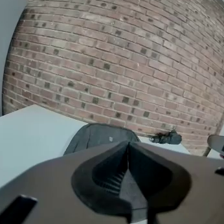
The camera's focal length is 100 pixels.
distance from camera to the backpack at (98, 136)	48.2 cm
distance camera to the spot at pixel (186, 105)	66.6 cm
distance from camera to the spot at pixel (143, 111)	67.8 cm
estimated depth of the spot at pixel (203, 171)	4.1 cm
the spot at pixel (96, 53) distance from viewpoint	55.1 cm
